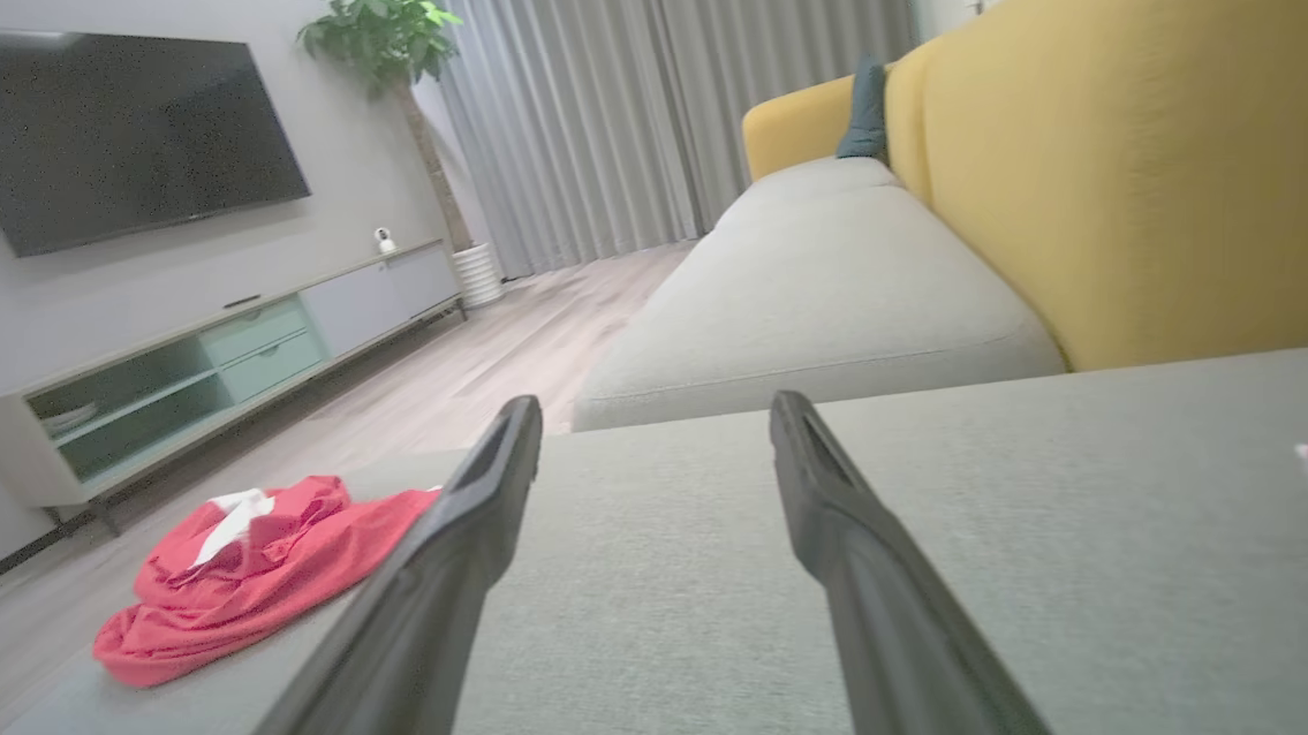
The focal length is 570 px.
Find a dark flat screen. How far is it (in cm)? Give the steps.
Location: (106, 135)
Edges: (90, 35), (132, 232)
Apparent size = sqrt((132 - 90)**2 + (232 - 35)**2) = 201 px
True size ~ 75.7 cm
Depth = focal length * true size / apparent size = 570 * 75.7 / 201 = 214.7 cm
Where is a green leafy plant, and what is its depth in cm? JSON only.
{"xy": [382, 21], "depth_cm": 303.6}
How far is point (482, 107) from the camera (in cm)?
391.3
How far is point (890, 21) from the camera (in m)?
3.127
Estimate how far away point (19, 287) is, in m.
1.771
